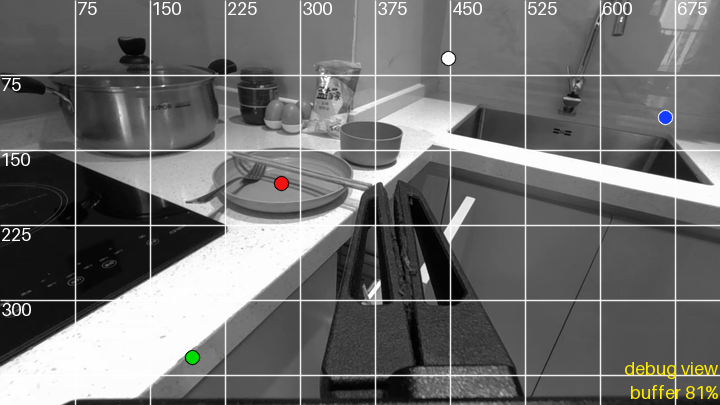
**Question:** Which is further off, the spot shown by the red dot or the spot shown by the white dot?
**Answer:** The spot shown by the white dot

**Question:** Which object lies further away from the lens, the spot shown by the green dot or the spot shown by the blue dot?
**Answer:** The spot shown by the blue dot

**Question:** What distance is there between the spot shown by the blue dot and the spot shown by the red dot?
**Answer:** Approximately 1148 millimetres

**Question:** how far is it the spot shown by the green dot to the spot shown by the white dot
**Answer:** Approximately 1250 millimetres

